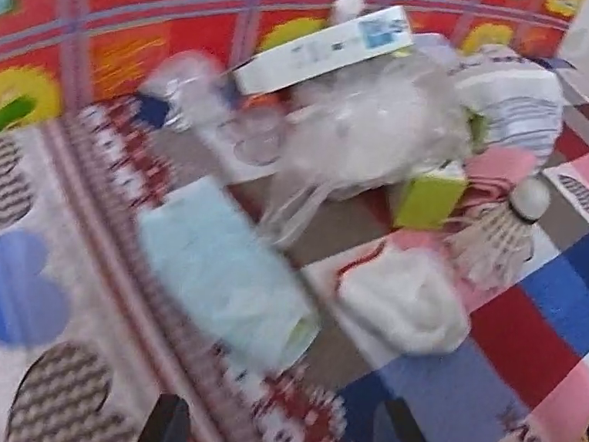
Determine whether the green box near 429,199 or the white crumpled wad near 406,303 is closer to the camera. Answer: white crumpled wad
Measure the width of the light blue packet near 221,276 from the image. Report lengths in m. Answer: 0.063
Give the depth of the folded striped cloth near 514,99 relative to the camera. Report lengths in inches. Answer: 13.7
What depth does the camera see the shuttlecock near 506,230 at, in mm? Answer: 286
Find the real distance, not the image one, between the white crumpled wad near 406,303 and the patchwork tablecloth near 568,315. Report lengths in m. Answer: 0.165
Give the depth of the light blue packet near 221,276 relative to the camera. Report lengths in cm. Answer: 25.7
